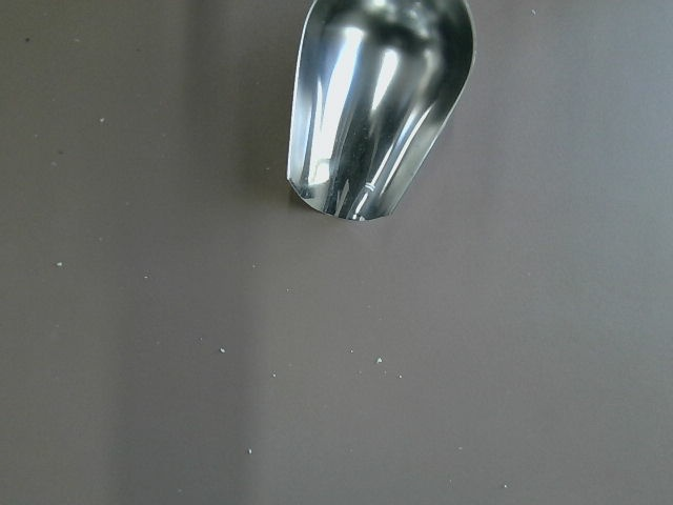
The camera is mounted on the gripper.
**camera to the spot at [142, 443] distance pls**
Approximately 31.9 centimetres

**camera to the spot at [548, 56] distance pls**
Approximately 31.5 centimetres

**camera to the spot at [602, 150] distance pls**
Approximately 31.8 centimetres

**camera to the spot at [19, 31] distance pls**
Approximately 30.6 centimetres

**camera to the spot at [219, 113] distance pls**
Approximately 31.1 centimetres

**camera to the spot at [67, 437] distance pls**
Approximately 31.7 centimetres

